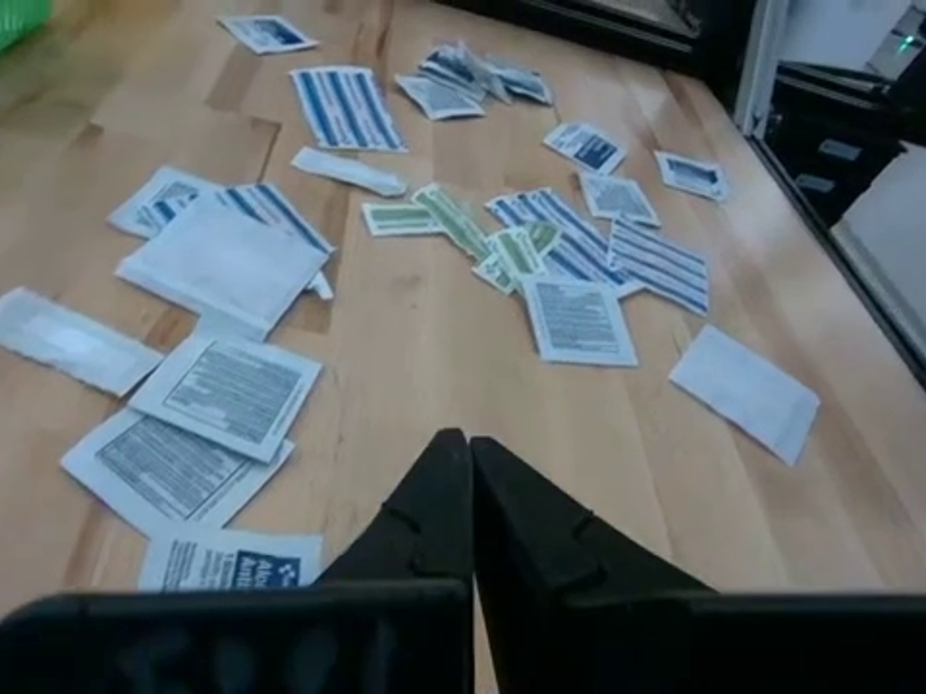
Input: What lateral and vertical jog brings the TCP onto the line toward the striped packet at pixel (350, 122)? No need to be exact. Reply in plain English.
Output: The in-plane displacement between the gripper axis and the striped packet at pixel (350, 122) amounts to 5 centimeters left and 6 centimeters up.
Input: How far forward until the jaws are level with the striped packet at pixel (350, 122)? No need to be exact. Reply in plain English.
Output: The approach depth from the fingertips to the striped packet at pixel (350, 122) is about 29 centimeters.
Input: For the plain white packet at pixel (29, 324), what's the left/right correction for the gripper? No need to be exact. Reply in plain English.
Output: The left/right gap between the gripper fingers and the plain white packet at pixel (29, 324) measures 14 centimeters left.
